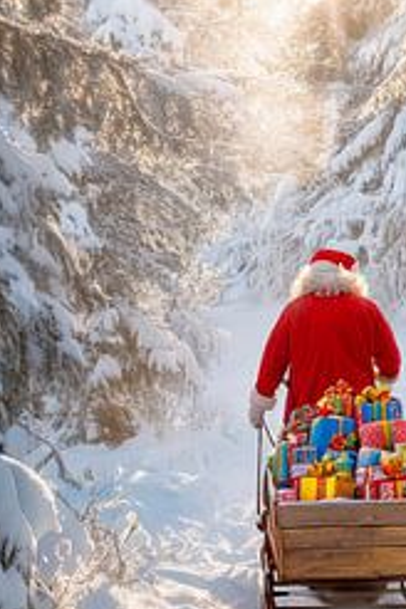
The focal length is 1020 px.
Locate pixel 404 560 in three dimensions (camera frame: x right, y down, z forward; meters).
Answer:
(1.23, 1.56, 6.23)

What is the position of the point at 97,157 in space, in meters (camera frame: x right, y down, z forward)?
(-1.19, -1.68, 11.76)

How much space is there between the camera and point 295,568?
6.24 meters

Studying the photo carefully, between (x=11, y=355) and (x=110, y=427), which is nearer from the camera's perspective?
(x=11, y=355)

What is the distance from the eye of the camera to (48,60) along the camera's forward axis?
212 inches

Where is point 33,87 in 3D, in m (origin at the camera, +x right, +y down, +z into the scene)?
(-0.88, -1.14, 5.43)

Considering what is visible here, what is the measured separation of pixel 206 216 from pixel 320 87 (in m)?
15.5

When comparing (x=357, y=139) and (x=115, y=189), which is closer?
(x=115, y=189)

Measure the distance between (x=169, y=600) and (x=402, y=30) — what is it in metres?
4.39

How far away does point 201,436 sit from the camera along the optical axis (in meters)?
15.0

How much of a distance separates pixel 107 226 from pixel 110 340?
5.52ft

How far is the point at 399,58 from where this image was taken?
5.89m

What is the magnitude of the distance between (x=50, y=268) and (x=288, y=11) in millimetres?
19529

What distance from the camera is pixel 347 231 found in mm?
21936

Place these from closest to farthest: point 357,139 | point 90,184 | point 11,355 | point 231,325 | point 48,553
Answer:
1. point 11,355
2. point 48,553
3. point 90,184
4. point 357,139
5. point 231,325

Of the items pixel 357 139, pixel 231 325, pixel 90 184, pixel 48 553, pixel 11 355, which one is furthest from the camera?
pixel 231 325

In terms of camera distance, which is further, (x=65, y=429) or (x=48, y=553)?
(x=65, y=429)

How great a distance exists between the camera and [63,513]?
7548mm

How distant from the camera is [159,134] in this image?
19.2 ft

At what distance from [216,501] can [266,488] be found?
516 cm

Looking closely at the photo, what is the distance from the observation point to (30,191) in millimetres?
5729

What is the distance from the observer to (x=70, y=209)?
11970 millimetres

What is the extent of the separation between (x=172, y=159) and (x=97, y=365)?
5.60m
